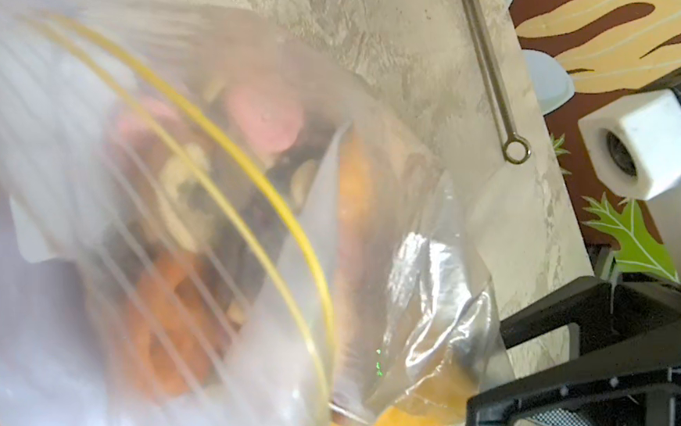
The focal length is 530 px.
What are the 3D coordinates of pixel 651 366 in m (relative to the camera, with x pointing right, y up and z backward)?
(0.096, -0.044, -0.175)

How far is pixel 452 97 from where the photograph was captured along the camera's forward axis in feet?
1.21

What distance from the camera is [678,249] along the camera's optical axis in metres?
0.21

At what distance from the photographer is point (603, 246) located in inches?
23.55

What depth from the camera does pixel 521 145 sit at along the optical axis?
44.0cm

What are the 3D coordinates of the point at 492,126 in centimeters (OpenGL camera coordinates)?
(11.5, 6.4, -41.2)

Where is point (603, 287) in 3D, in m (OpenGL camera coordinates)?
(0.110, -0.029, -0.235)

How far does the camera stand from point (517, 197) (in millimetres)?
429

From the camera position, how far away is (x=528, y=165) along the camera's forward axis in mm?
455

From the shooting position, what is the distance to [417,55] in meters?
0.34

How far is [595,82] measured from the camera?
0.53 m

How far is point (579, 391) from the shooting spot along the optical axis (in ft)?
0.59
